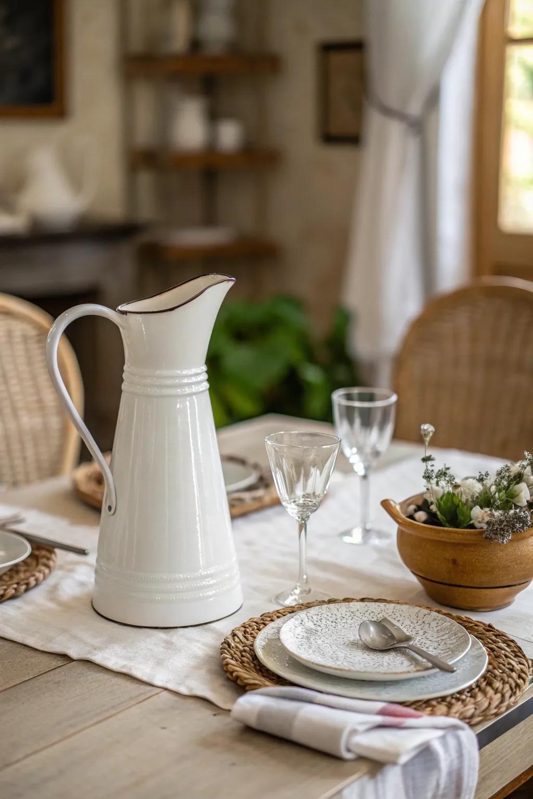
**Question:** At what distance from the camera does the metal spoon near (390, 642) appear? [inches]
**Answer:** Around 66.5 inches.

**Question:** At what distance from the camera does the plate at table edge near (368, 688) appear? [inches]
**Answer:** Around 63.3 inches.

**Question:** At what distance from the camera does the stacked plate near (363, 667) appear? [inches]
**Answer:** Around 64.2 inches.

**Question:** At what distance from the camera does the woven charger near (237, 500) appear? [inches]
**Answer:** Around 88.3 inches.

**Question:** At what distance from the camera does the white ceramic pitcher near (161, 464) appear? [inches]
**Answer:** Around 70.2 inches.

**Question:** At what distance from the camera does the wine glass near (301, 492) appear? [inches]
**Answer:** Around 71.9 inches.

